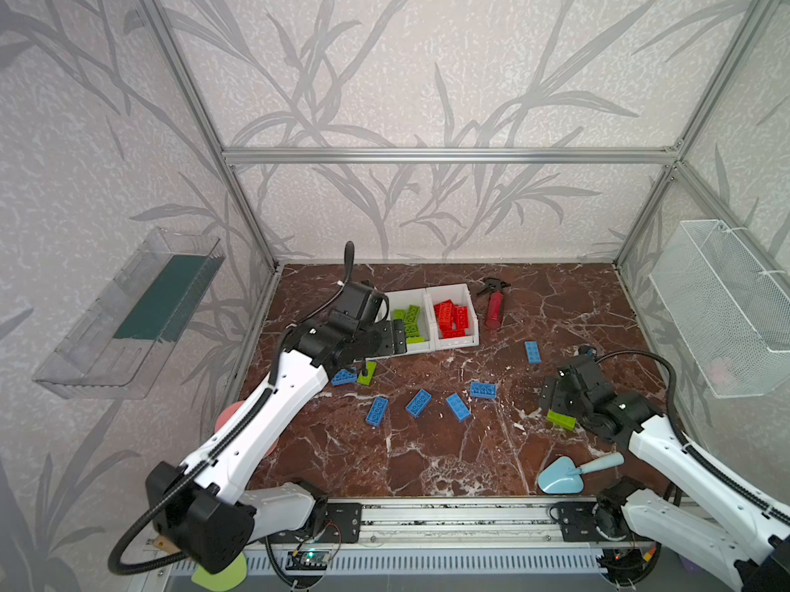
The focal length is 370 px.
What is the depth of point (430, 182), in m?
1.047
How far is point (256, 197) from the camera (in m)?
1.068
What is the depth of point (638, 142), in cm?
96.0
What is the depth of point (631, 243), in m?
1.186
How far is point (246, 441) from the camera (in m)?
0.422
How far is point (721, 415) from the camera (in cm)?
85.9
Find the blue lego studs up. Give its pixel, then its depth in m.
(459, 409), 0.893 m
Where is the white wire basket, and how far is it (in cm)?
(752, 339), 62.5 cm
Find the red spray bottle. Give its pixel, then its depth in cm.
(494, 318), 104.4 cm
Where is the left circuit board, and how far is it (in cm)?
(293, 559), 71.1 cm
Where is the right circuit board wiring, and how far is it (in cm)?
(625, 566), 73.3 cm
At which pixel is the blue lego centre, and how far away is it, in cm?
(417, 404), 89.6 cm
